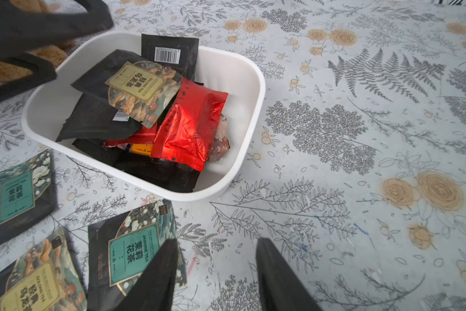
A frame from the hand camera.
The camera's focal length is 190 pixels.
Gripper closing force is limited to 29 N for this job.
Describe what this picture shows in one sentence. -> A white bin holding black and red packets sits on a table covered with a plant-patterned cloth, with more labelled packets lying beside it and dark gripper parts at the edges of the view.
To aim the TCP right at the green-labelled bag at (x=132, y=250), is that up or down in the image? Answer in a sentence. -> Move down in the image.
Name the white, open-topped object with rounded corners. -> a plastic bin
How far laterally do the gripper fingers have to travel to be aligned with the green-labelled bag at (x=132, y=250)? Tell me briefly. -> From here, 0.083 m to the left.
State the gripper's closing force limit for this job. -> 29 N
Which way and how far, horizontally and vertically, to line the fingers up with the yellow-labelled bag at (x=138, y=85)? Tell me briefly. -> Approximately 0.084 m to the left and 0.045 m up.
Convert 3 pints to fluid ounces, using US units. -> 48 fluid ounces
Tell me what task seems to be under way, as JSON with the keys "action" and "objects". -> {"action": "sorting", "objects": "small packets"}
